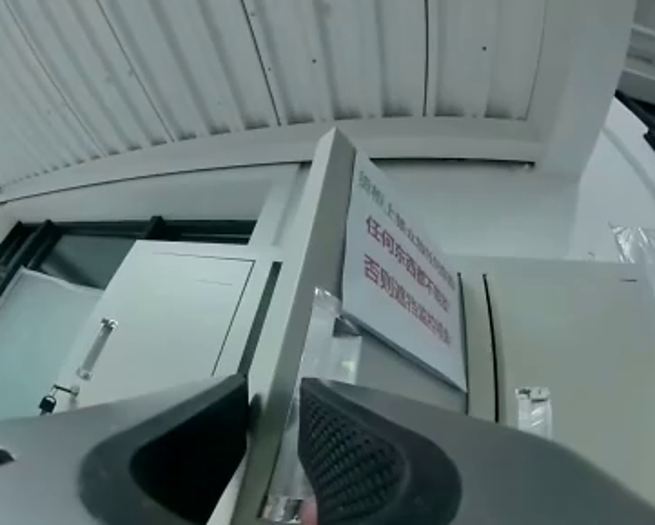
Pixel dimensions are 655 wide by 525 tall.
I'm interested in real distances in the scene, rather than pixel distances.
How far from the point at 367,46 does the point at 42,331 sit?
2665 mm

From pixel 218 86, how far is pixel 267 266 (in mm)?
1264

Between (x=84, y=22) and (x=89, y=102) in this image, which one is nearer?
(x=84, y=22)

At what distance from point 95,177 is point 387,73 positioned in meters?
2.052

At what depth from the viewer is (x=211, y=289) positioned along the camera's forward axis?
0.386 metres

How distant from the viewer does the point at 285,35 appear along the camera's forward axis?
95.2 cm

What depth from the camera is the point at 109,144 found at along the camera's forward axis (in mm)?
1502

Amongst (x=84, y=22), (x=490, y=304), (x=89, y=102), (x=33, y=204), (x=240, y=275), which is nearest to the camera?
(x=490, y=304)

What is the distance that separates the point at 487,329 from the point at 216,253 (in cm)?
40.1

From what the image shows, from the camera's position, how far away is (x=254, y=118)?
4.299 ft

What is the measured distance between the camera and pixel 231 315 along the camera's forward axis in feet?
1.171

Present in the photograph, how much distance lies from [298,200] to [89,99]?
158.6cm

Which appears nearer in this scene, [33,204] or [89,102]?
[89,102]

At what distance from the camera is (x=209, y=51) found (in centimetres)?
100.8

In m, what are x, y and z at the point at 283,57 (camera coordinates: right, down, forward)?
(-0.166, -0.919, 1.034)

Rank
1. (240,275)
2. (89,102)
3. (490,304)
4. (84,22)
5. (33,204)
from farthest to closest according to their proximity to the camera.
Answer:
(33,204) > (89,102) > (84,22) > (240,275) > (490,304)

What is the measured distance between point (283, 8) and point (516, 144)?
112.2cm

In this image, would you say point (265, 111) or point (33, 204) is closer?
point (265, 111)

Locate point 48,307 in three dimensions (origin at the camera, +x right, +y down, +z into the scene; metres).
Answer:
(-2.091, 0.384, 1.428)

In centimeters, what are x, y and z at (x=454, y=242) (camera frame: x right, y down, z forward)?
(45.2, -6.7, 95.2)

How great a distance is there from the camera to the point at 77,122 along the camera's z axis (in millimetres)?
1327

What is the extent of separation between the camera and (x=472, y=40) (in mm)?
879

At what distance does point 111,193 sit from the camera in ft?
5.105
